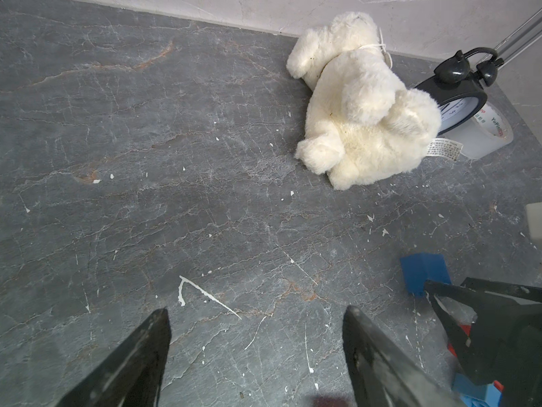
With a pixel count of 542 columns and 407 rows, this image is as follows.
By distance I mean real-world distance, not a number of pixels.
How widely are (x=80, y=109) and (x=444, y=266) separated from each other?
45.6 cm

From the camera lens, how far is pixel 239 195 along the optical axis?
26.7 centimetres

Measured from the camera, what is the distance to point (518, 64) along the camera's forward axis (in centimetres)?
58.6

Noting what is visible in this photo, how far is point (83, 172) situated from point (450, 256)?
18.19 inches

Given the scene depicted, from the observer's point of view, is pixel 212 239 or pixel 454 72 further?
pixel 454 72

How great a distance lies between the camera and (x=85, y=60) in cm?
26.9

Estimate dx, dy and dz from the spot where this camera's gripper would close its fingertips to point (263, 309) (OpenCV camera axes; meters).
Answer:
(-0.002, 0.052, 0.134)

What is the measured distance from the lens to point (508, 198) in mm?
422

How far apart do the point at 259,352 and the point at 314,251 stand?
11.3cm

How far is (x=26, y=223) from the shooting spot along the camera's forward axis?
0.193 metres

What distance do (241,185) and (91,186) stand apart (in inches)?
6.19

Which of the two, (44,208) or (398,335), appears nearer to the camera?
(44,208)

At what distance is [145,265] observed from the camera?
212 millimetres

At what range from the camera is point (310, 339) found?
0.235m

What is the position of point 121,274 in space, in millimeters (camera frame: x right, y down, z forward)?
(-138, 61, 203)

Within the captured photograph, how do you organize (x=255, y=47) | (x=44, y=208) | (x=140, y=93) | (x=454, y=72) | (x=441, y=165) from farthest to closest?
(x=441, y=165)
(x=255, y=47)
(x=454, y=72)
(x=140, y=93)
(x=44, y=208)

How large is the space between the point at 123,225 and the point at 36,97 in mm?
178

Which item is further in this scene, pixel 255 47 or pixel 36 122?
pixel 255 47

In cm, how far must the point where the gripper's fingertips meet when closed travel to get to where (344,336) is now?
3.9

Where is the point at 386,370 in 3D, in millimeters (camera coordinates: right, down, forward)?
(33, 46, 71)

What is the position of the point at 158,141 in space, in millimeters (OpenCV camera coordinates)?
(-135, -69, 260)

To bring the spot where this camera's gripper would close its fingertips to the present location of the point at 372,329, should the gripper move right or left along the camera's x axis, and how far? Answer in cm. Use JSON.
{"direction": "right", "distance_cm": 4.1}

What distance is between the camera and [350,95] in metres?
0.219

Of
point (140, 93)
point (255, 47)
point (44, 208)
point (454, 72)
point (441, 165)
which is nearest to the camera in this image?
point (44, 208)

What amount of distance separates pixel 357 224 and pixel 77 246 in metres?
0.308

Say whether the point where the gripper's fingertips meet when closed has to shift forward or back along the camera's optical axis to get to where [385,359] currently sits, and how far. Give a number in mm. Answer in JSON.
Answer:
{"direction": "back", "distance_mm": 26}

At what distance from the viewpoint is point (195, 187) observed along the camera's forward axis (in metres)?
0.255
